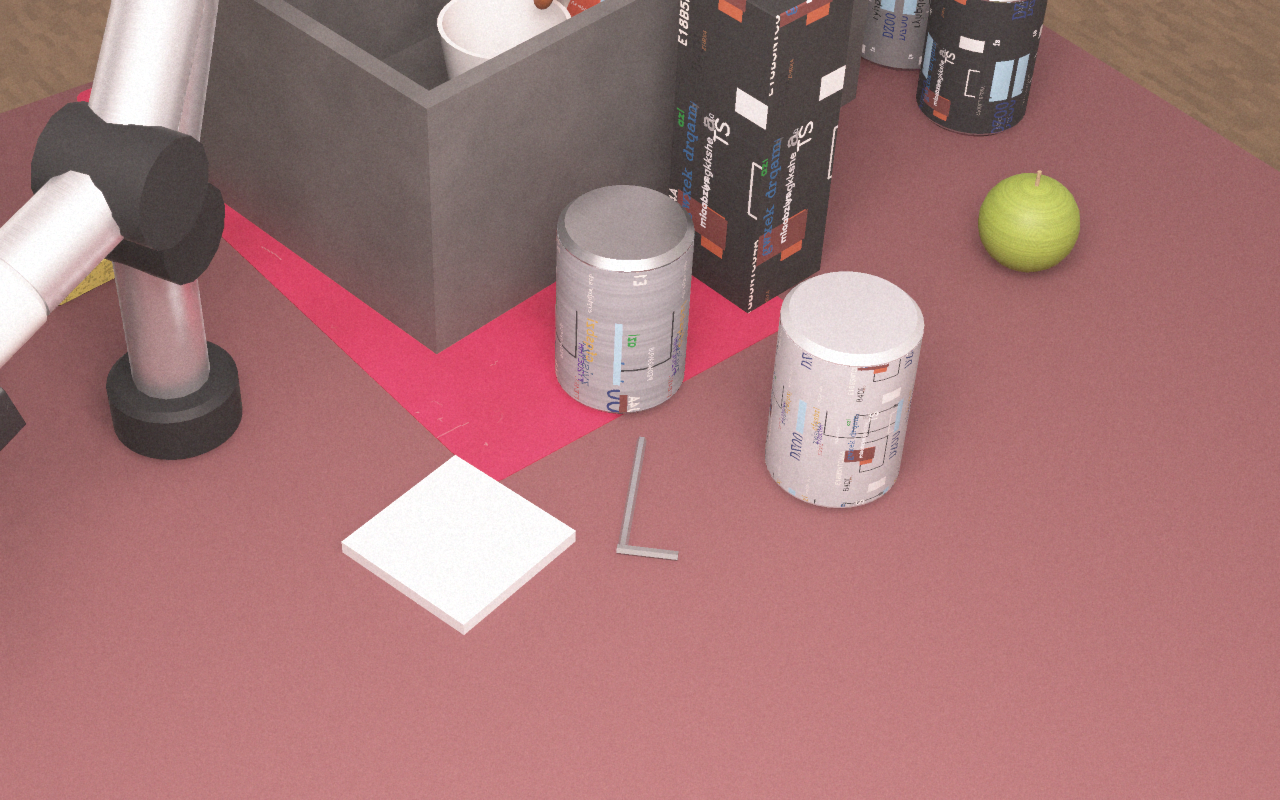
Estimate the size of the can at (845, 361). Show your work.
Real size ≈ 12.5 cm
Edge pixels: (821, 505), (860, 273)
Size in pixels = sqrt((860 - 821)^2 + (505 - 273)^2) = 235 px
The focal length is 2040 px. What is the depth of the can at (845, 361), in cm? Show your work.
Distance from the camera = focal length * real size / size in pixels = 2040 * 12.5 / 235 = 108.5 cm
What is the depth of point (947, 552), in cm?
107.7
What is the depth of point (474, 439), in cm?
112.6
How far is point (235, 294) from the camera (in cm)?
121.0
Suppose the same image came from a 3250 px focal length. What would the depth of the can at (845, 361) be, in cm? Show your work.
Distance from the camera = focal length * real size / size in pixels = 3250 * 12.5 / 235 = 172.9 cm
